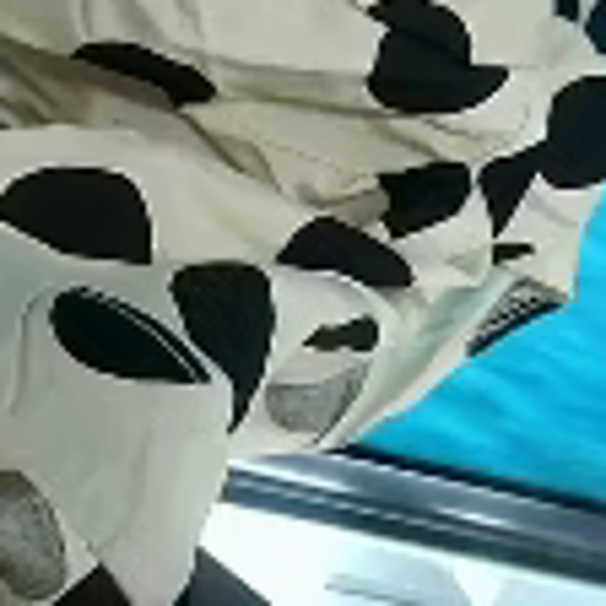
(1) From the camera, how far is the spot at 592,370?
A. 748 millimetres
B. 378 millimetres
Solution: B. 378 millimetres
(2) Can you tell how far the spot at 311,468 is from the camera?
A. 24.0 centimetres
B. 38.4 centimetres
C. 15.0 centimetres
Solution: B. 38.4 centimetres
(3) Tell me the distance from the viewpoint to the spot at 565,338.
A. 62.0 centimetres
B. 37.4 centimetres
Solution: B. 37.4 centimetres
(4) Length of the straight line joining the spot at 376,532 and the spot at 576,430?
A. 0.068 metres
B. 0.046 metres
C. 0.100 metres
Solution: A. 0.068 metres
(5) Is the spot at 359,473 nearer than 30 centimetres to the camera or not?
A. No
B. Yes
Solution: A. No
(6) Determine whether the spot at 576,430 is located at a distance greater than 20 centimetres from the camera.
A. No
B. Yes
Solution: B. Yes
